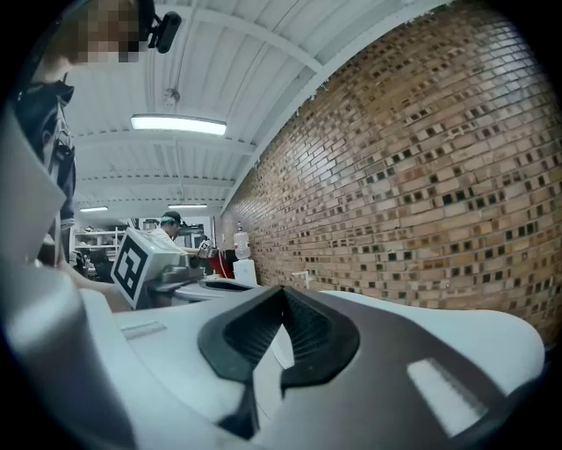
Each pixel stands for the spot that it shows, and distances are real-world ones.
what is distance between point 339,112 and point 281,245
Approximately 144.5 cm
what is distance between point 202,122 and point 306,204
Approximately 147.9 cm
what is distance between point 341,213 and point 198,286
Approximately 94.7 cm
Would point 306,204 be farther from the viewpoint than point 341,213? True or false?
True
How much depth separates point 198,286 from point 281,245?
Approximately 143.9 cm
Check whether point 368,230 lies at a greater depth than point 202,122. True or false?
False
